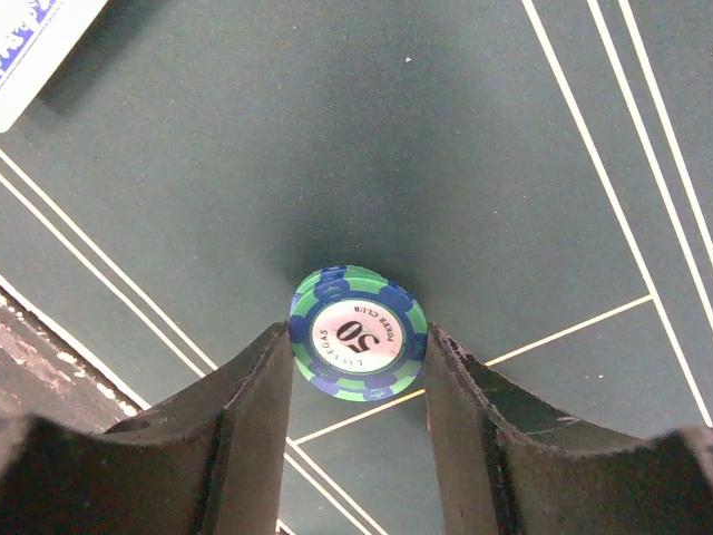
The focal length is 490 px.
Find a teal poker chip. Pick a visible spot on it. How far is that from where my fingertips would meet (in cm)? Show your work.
Where the fingertips would meet: at (356, 360), depth ≈ 14.8 cm
Teal poker chip: at (355, 317), depth ≈ 14.7 cm
Forward = object depth - fingertip depth = 14.7 - 14.8 = -0.1 cm
Right of the fingertips ≈ 0.0 cm
Down from the fingertips ≈ -1.3 cm
Straight-line distance = √(forward² + right² + down²) = √((-0.1)² + 0.0² + (-1.3)²) = 1.3 cm
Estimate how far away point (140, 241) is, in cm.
16.1
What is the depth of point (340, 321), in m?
0.148
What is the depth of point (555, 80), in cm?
12.6
